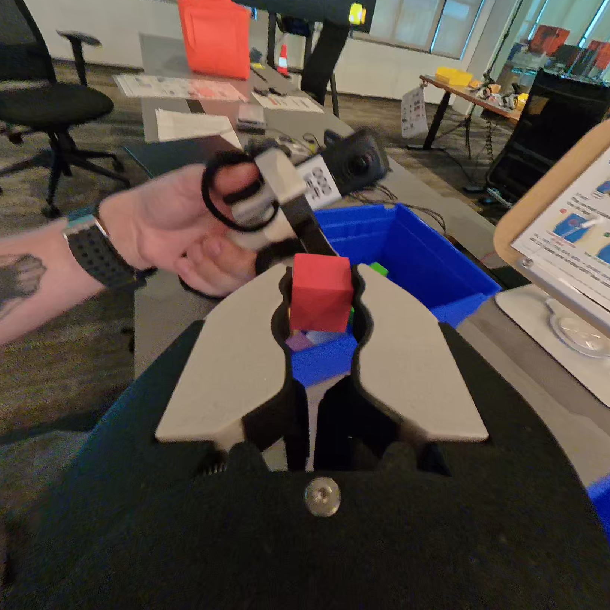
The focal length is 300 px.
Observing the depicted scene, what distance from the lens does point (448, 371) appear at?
77 mm

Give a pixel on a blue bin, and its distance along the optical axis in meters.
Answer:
(414,248), 0.461 meters

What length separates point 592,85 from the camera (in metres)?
1.31

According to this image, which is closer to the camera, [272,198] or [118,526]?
[118,526]

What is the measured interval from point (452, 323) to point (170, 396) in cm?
38.2

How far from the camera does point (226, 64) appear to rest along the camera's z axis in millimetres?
1455

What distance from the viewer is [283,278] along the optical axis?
11.6 cm

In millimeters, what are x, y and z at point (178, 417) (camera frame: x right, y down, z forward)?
(-27, 24, 69)

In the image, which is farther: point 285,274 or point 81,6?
point 81,6

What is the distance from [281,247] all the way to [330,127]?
1148mm

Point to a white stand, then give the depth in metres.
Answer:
[585, 369], 0.414 metres

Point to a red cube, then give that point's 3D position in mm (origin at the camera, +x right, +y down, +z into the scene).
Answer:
(321, 293), at (7, -6, 125)

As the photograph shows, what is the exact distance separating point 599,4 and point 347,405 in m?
7.75

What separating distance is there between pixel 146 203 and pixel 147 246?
0.107 ft

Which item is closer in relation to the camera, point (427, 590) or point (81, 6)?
point (427, 590)

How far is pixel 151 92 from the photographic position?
1.11 metres

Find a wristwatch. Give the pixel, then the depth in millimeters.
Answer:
(95,244), 237 millimeters

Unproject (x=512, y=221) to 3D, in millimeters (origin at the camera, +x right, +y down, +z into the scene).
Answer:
(306, -124, 417)

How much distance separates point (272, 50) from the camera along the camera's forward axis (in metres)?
3.03

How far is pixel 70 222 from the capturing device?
23.8cm

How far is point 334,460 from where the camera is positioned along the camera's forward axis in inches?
11.34
